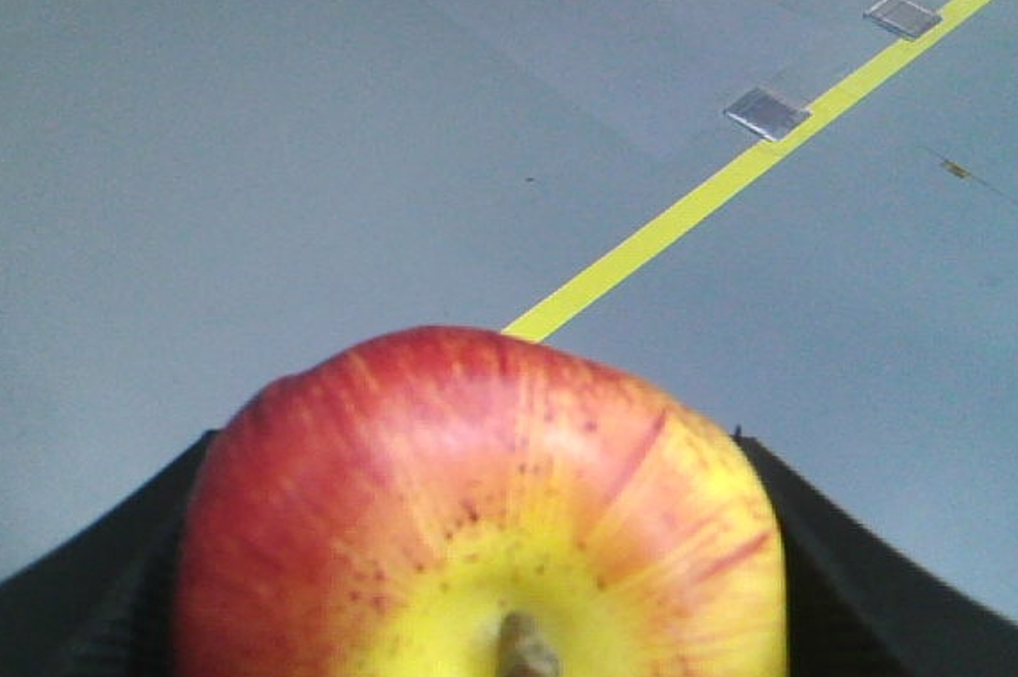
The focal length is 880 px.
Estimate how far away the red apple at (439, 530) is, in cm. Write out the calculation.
True size ≈ 6.2 cm
Edge pixels: (186, 530), (776, 530)
Size in the image = 776 − 186 = 590 px
Depth = focal length × true size / size in the image = 880 × 6.2 / 590 = 9.2 cm
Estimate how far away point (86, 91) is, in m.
1.75
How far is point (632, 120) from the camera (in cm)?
167.1
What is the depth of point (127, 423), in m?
1.28
